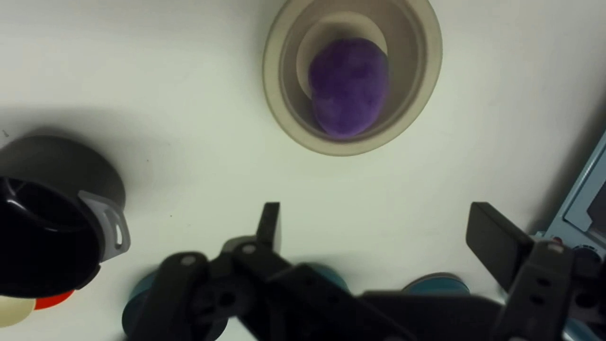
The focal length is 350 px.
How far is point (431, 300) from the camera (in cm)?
9.4
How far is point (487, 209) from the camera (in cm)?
14.5
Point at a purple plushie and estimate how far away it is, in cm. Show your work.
Position in the image: (350, 88)
Opposite edges: (346, 38), (351, 136)
Size in pixels = √((351 - 346)² + (136 - 38)²) = 98 px
Actual size ≈ 8.0 cm
Distance = focal length · actual size / size in pixels = 350 · 8.0 / 98 = 28.6 cm
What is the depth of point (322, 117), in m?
0.296
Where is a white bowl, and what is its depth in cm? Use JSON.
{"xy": [272, 80], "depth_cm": 28.2}
